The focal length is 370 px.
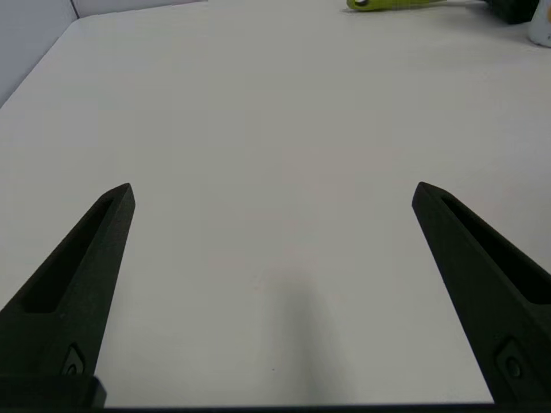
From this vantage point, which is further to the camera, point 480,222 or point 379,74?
point 379,74

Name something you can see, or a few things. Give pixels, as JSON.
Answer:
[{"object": "brush handle", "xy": [394, 4]}]

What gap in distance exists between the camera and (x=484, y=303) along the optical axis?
0.287 ft

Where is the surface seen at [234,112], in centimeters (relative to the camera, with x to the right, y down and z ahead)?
(-3.8, -8.6, 33.7)

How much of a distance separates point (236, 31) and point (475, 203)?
37.3 centimetres

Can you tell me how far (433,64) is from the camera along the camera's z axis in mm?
375

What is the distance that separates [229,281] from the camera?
0.692ft

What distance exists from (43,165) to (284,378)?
26.5 centimetres

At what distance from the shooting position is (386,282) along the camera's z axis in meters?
0.21

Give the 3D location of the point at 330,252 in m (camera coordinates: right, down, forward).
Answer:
(0.032, 0.027, 0.222)

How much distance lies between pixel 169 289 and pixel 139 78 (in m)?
0.29

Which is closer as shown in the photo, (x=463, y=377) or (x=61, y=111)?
(x=463, y=377)

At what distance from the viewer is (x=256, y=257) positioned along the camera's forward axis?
0.728 ft

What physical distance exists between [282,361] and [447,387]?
74 mm

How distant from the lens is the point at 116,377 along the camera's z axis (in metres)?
0.17

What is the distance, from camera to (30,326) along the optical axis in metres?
0.07

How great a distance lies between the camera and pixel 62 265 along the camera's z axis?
0.269ft

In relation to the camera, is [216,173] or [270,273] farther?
[216,173]
